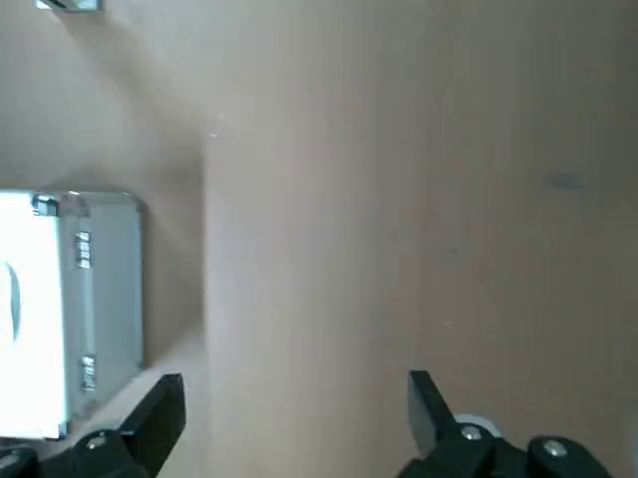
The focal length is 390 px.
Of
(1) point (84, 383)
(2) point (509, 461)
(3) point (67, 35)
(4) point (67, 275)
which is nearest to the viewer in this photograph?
(2) point (509, 461)

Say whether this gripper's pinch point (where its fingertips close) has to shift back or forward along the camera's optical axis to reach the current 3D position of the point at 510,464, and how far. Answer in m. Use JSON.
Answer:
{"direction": "back", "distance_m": 0.063}

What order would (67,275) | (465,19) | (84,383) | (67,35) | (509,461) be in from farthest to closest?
(67,35), (465,19), (84,383), (67,275), (509,461)

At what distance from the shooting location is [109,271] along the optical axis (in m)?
0.438

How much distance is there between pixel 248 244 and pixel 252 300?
2.92 inches

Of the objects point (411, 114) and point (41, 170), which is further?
point (41, 170)

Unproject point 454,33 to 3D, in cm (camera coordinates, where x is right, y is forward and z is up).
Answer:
(16.1, 46.1, 25.0)

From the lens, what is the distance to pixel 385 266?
49.4 centimetres

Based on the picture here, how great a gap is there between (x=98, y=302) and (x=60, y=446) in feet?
0.884

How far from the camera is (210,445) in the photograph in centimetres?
53.5

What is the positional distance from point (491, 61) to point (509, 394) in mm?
422

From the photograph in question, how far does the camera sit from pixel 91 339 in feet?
1.348

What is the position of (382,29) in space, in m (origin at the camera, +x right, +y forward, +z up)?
(0.075, 0.466, 0.257)

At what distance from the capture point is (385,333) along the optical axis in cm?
50.2

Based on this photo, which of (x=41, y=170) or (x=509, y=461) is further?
(x=41, y=170)

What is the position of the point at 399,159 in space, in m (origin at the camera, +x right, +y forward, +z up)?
(0.098, 0.479, 0.101)

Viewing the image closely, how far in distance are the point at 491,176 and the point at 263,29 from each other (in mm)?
336

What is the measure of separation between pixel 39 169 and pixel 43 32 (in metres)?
0.175

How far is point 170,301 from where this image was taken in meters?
0.517

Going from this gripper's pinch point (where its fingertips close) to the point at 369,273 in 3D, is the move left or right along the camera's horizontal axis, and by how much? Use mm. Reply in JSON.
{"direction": "right", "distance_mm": 71}

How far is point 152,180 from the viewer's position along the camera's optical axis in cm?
50.3

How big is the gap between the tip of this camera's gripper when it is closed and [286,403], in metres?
0.403

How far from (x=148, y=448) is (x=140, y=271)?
1.446ft

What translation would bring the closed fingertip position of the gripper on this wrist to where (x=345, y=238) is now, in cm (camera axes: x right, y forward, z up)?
(4.1, 33.8, 5.7)

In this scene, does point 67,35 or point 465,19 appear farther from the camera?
point 67,35

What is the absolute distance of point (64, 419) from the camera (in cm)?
37.8

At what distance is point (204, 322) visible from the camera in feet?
1.697
